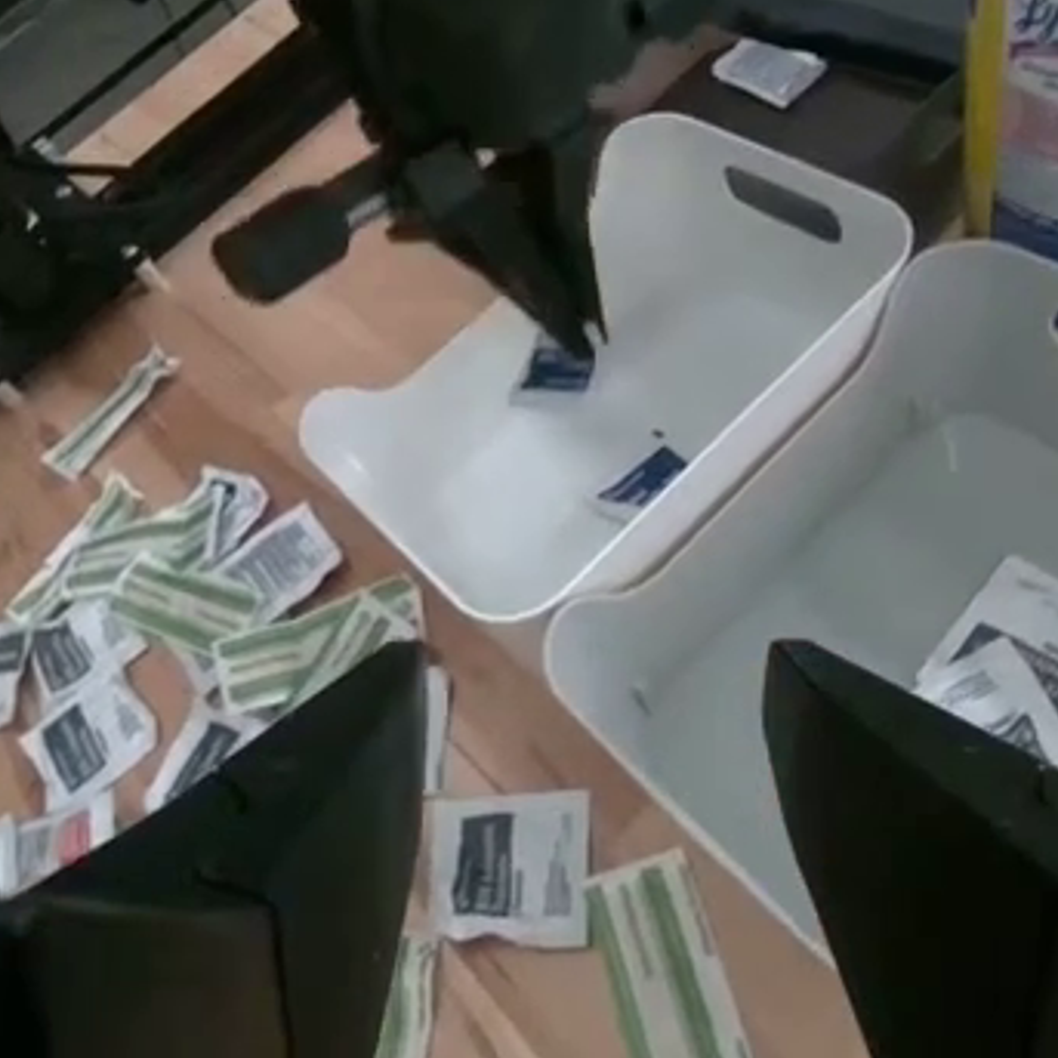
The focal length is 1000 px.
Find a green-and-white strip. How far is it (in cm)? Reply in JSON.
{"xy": [643, 905], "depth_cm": 31.3}
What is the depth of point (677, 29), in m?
0.313
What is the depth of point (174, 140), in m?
0.637
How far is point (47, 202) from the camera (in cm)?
56.5
